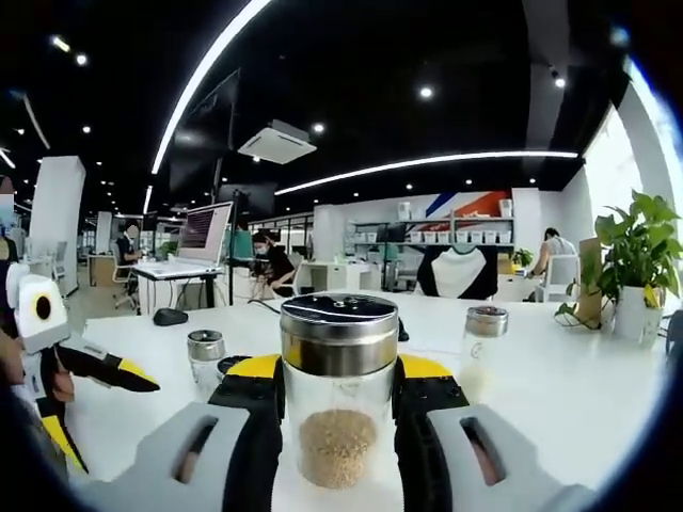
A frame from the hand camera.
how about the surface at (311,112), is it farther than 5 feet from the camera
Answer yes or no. Yes.
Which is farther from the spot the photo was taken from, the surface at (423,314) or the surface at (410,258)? Looks like the surface at (410,258).
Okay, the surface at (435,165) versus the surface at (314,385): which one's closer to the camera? It looks like the surface at (314,385) is nearer.
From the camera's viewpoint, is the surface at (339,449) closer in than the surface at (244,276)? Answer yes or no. Yes.
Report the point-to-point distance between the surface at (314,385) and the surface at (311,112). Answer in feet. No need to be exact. Just about 11 feet.
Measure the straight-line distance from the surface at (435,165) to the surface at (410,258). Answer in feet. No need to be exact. Around 7 feet.
